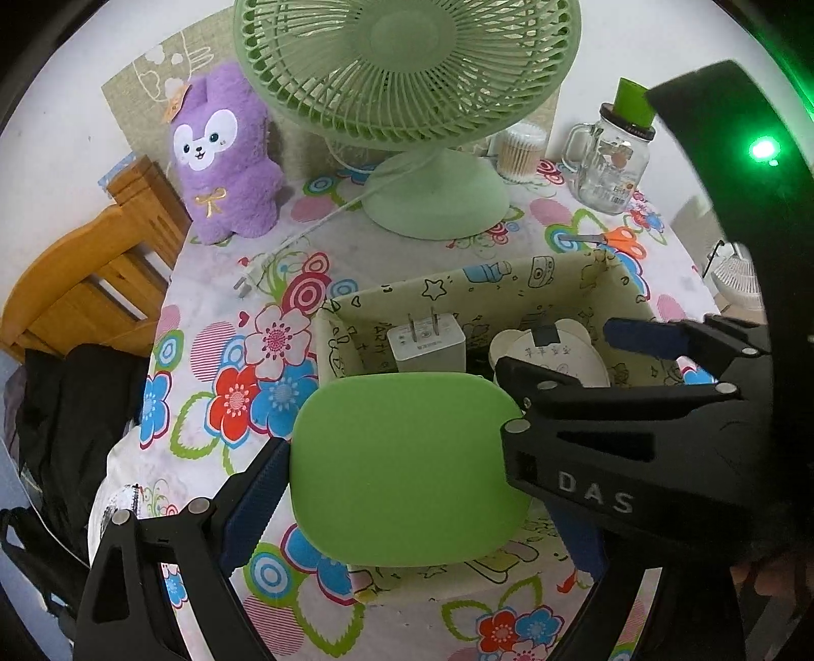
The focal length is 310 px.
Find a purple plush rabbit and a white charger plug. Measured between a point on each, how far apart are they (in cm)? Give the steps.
Purple plush rabbit: at (230, 180), depth ≈ 25.5 cm
White charger plug: at (433, 342), depth ≈ 16.6 cm
Gap in the image plane ≈ 27.3 cm
Depth gap = 25.5 − 16.6 = 8.9 cm
Distance = √(gap in the image plane² + depth gap²) = √(27.3² + 8.9²) = 28.7 cm
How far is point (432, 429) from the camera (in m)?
0.107
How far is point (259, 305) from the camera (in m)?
0.281
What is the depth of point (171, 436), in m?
0.228
